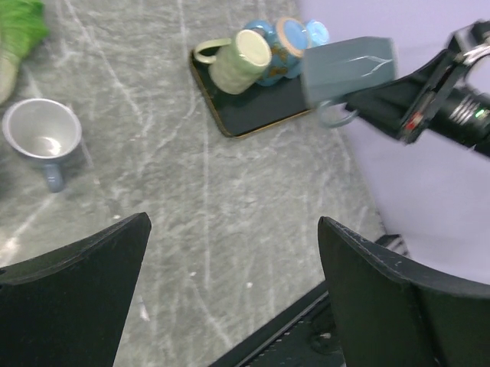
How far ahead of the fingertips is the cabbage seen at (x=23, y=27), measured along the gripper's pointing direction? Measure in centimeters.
About 28.5 centimeters
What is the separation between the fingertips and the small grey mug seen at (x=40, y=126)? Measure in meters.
About 0.341 meters
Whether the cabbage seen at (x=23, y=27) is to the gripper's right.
No
